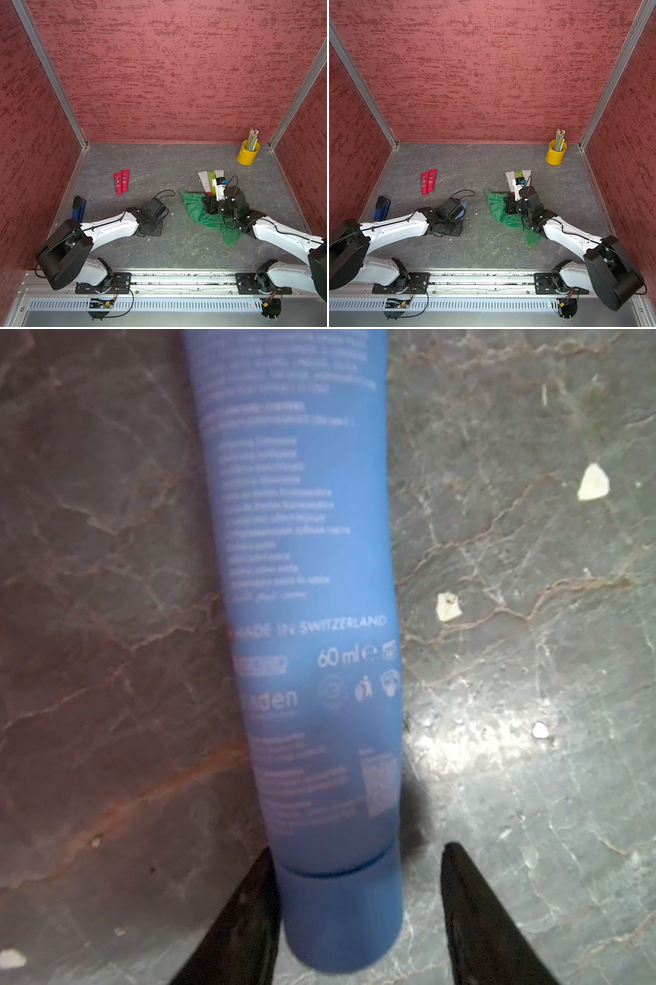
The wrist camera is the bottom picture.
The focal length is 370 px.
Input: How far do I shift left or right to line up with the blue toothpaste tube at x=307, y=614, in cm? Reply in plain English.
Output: Best guess: 1.1 cm left.
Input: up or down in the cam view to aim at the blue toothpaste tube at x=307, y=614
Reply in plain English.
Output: Shift up, then it points at the blue toothpaste tube at x=307, y=614.
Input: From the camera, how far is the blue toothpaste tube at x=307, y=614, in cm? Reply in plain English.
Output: It's 7.0 cm away.
